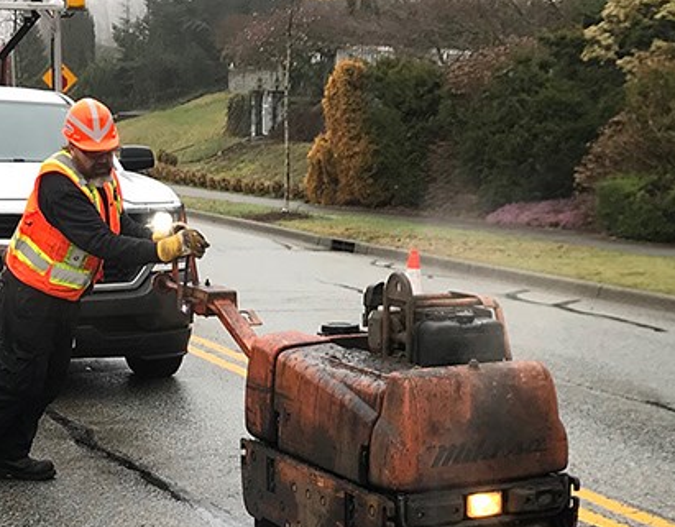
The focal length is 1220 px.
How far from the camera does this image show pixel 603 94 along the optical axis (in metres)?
23.2

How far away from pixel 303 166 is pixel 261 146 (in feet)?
25.2

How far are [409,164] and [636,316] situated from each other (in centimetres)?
1393

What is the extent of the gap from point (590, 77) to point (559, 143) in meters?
1.89

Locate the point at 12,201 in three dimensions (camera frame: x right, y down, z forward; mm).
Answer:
(-1914, -366, 7213)

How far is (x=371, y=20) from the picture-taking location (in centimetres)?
3949

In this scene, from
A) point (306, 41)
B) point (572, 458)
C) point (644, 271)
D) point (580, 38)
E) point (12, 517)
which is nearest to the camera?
point (12, 517)

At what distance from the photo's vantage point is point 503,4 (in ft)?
97.7

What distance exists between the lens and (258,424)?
441 cm

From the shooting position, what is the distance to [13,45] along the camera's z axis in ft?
46.0

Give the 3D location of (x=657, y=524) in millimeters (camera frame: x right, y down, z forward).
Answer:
(1435, 1170, 5398)

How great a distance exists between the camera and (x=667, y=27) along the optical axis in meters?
24.6

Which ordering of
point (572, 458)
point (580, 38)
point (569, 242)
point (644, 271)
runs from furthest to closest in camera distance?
point (580, 38)
point (569, 242)
point (644, 271)
point (572, 458)

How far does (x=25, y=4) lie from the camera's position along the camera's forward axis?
13.6m

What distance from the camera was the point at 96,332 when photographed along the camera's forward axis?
24.0 feet

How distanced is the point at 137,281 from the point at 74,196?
2064 mm

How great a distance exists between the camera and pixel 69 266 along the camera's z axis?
5580 millimetres

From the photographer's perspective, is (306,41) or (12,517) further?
(306,41)

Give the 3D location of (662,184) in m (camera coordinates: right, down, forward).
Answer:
(5.13, -1.24, 19.14)

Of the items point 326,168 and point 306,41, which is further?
point 306,41

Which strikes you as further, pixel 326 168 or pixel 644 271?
pixel 326 168

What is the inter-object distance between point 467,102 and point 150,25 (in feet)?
157

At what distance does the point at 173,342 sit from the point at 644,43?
1859cm
